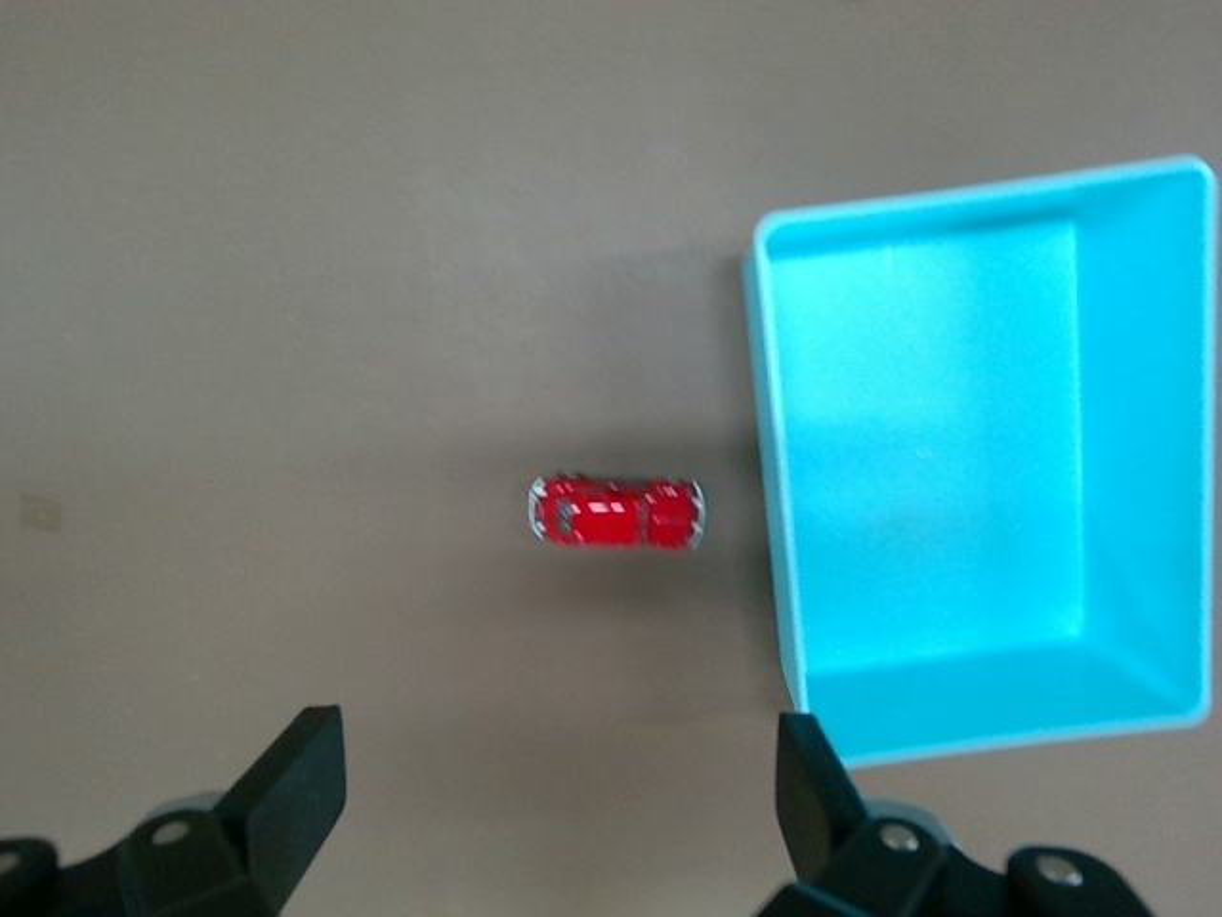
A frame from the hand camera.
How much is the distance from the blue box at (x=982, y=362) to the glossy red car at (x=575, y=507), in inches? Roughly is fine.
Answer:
approx. 11 inches
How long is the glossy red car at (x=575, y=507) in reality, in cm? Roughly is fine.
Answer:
approx. 12 centimetres
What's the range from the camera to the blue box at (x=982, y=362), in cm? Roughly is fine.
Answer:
approx. 50 centimetres
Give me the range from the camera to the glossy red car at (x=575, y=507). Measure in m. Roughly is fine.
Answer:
approx. 0.48 metres
